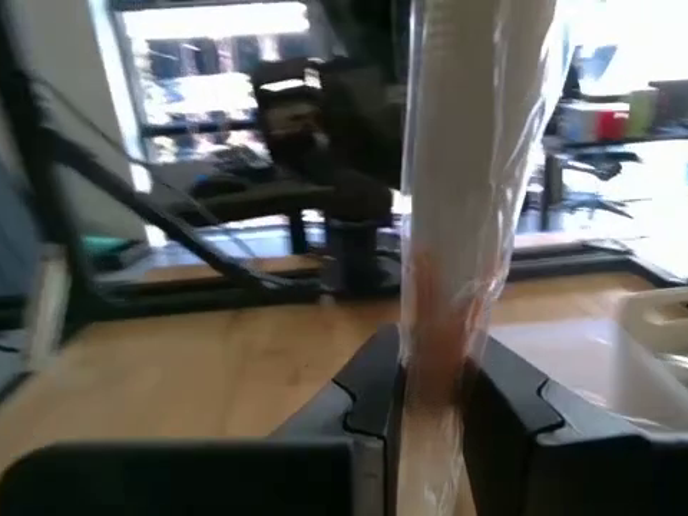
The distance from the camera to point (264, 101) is 0.24 m.
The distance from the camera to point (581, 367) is 0.37 m.
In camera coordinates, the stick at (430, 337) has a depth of 0.08 m.
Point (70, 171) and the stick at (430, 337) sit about 0.59 m from each other.
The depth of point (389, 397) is 0.07 m.
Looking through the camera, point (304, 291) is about 0.61 m away.
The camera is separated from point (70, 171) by 0.56 m.
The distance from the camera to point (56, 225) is 0.57 m.
